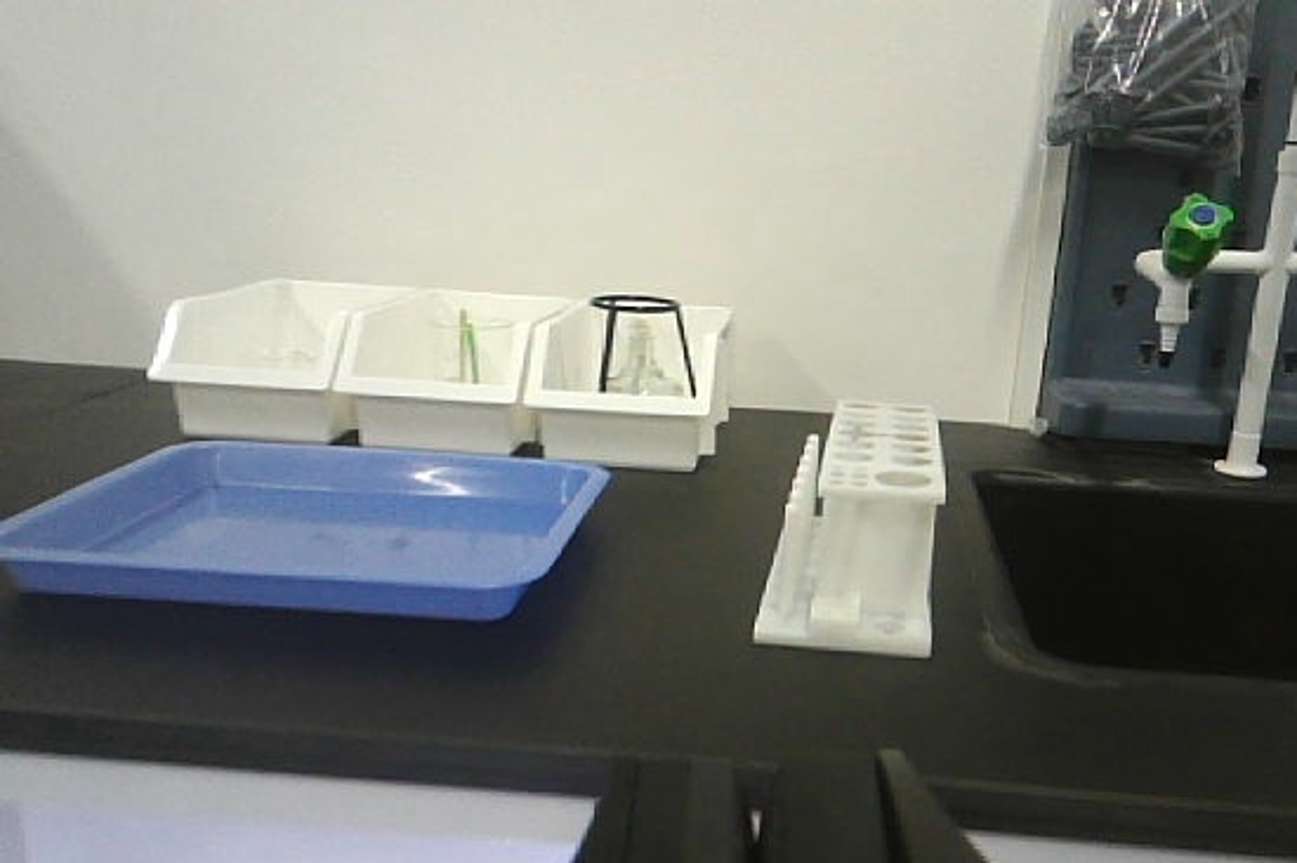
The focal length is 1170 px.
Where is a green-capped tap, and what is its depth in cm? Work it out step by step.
Location: (1196, 225)
Edge pixels: (1166, 224), (1219, 251)
Apparent span = sqrt((1219 - 1166)^2 + (251 - 224)^2) = 59 px
True span ≈ 4.1 cm
Depth = focal length * true span / apparent span = 1170 * 4.1 / 59 = 81.3 cm
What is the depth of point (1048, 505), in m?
1.02
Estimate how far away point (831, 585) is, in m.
0.67
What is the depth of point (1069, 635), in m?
1.05
